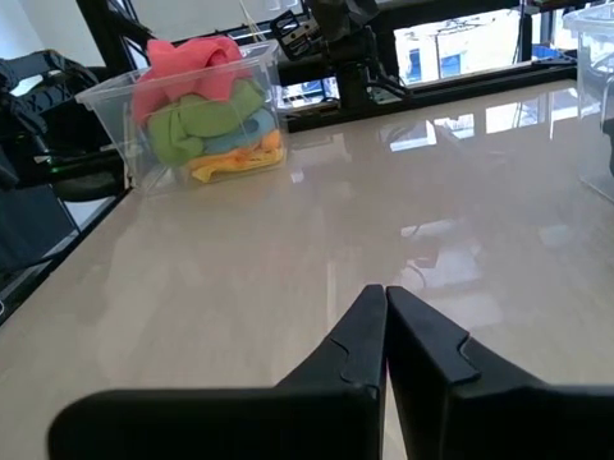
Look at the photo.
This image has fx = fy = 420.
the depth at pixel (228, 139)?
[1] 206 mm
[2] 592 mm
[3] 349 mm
[2] 592 mm

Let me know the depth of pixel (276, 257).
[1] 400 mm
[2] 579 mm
[1] 400 mm

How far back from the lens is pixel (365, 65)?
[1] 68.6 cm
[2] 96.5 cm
[1] 68.6 cm

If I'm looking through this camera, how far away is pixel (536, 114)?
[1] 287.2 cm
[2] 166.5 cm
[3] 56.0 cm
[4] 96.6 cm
[3] 56.0 cm

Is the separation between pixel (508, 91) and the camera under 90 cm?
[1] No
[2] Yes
[2] Yes

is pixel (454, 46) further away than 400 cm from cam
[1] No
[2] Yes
[1] No

